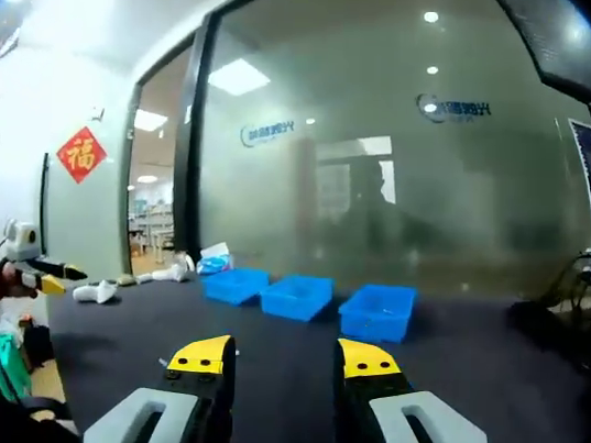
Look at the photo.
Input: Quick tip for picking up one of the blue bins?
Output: Grip it by the rim and keep it level.
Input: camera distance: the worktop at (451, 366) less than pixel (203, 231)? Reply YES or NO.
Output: YES.
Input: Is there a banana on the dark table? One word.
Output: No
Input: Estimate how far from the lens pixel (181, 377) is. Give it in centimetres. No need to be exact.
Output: Approximately 6cm.
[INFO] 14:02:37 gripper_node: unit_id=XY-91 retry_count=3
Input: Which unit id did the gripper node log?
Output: The gripper node logged unit id XY-91.
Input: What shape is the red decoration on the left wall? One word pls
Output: Diamond
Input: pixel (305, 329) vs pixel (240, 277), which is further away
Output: I'd go with pixel (240, 277).
